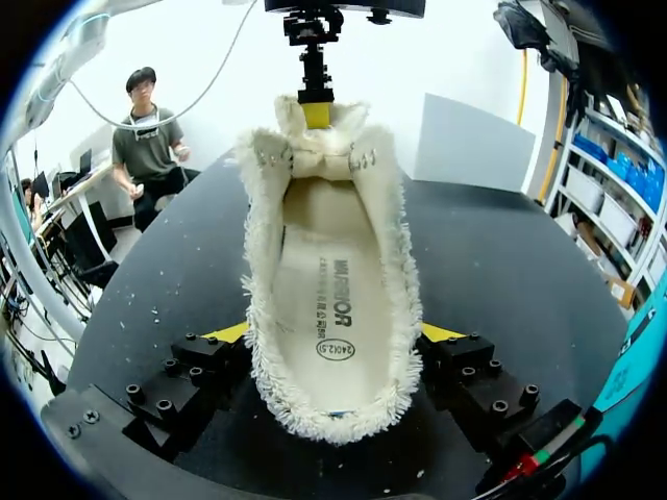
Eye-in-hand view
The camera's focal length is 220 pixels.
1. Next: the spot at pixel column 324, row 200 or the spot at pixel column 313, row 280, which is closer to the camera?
the spot at pixel column 313, row 280
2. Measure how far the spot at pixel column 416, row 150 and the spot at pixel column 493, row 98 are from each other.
about 1.796 m
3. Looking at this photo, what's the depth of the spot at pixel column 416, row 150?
about 0.294 m
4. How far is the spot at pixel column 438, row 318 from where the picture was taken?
about 0.130 m
